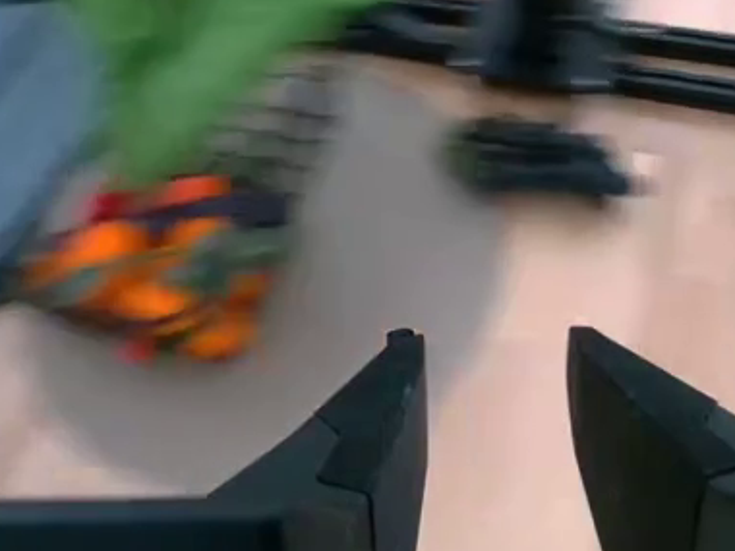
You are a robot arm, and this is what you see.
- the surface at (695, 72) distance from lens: 50 centimeters.
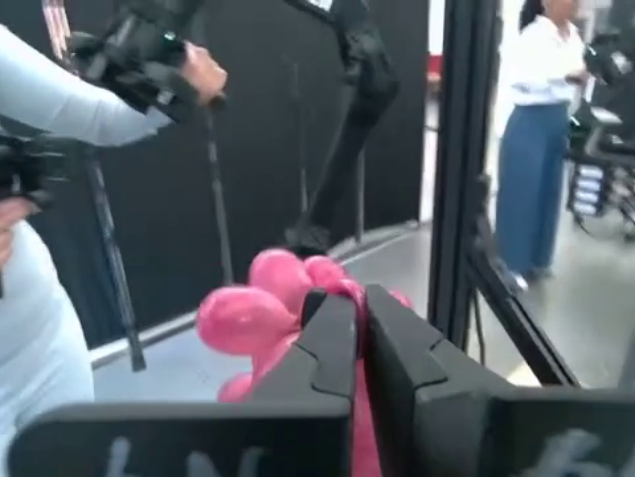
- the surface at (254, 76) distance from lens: 200 centimeters.
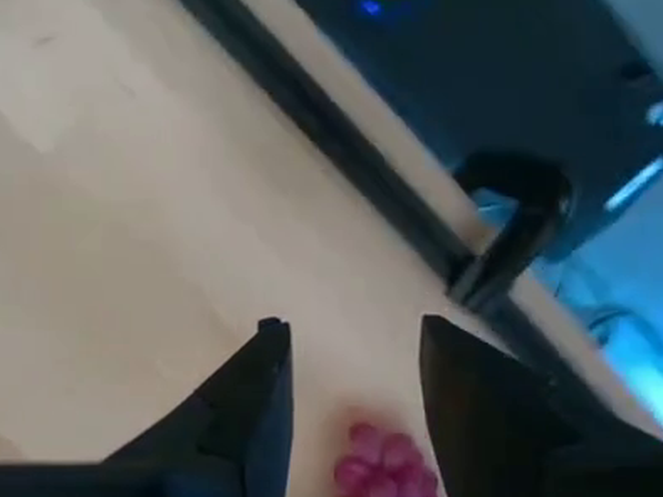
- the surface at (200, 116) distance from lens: 24 centimeters.
